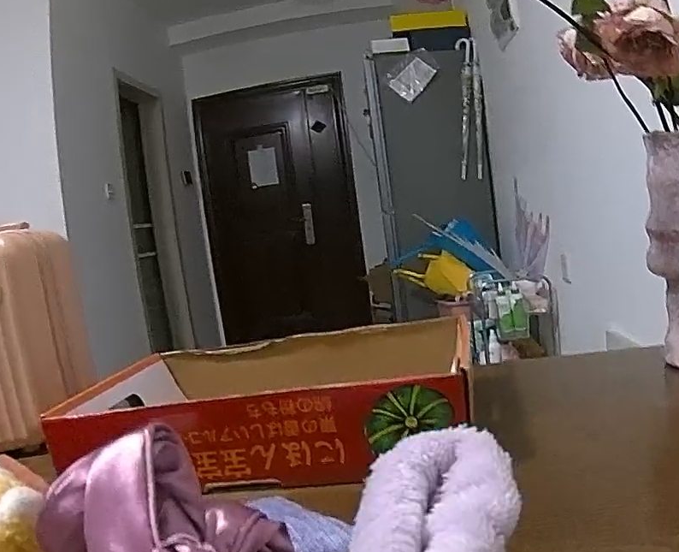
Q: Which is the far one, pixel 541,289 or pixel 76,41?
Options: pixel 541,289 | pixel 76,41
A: pixel 76,41
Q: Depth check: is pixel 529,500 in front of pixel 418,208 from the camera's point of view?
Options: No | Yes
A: Yes
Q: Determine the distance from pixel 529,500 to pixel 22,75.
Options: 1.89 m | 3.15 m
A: 3.15 m
